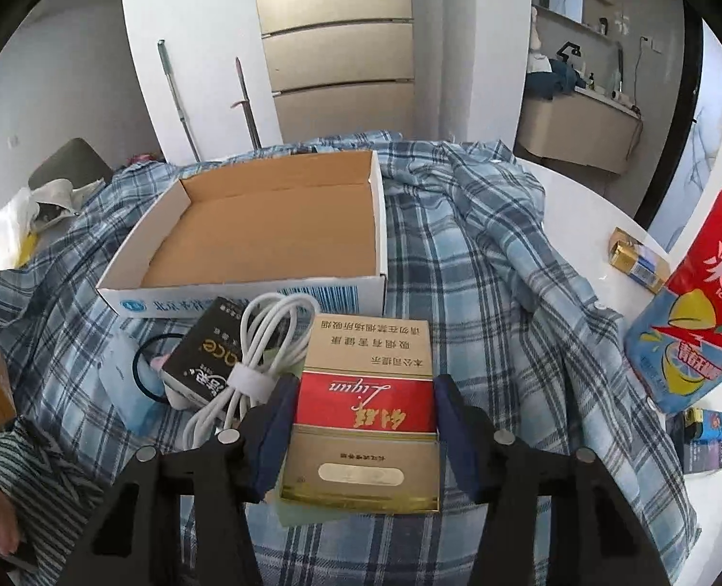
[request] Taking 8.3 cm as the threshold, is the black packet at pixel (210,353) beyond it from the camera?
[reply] yes
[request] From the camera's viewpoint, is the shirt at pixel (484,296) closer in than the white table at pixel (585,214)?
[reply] yes
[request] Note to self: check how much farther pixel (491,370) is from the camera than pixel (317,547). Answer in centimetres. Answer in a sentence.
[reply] Pixel (491,370) sits 5.9 cm further back.
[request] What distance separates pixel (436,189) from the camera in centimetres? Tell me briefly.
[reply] Close to 28.6 cm.
